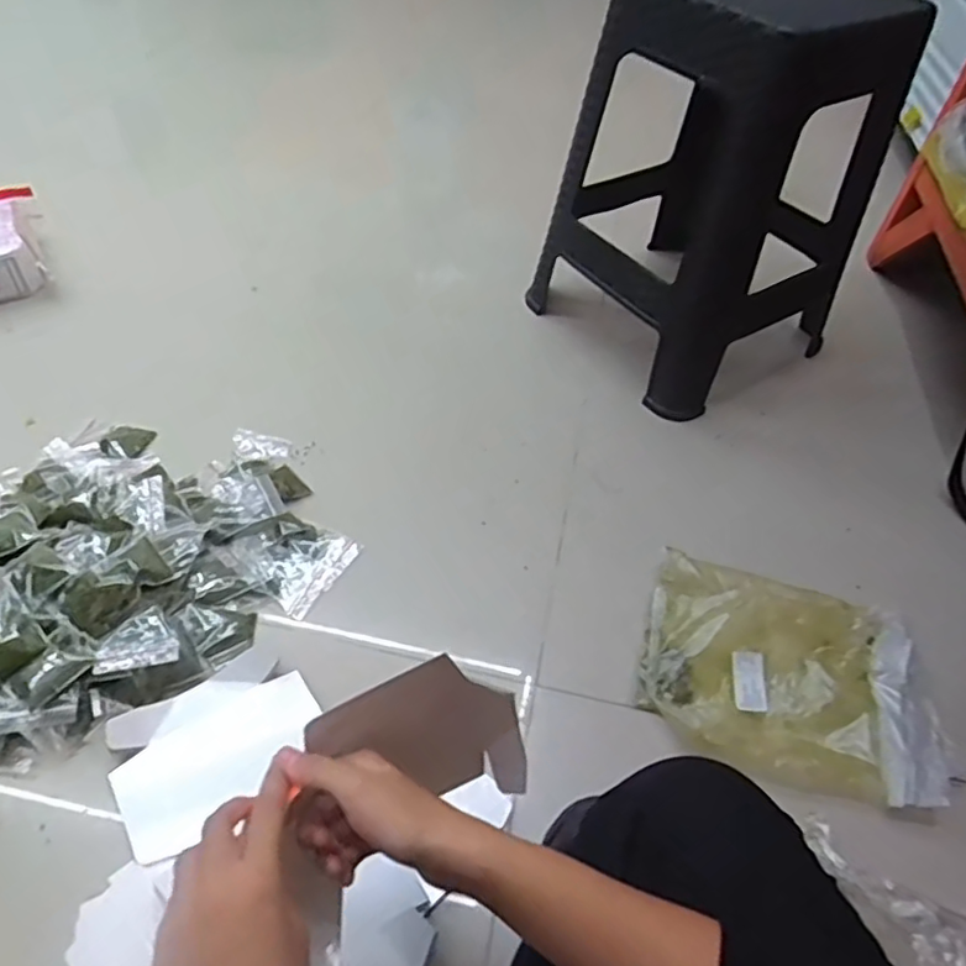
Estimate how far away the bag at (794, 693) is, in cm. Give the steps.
Edges: (638, 665), (947, 758)
Physical size ≈ 32.8 cm
Apparent size = √((947 − 638)² + (758 − 665)²) = 323 px
Focal length ≈ 700 px
Distance from the camera = focal length × physical size / apparent size = 700 × 32.8 / 323 = 71.1 cm
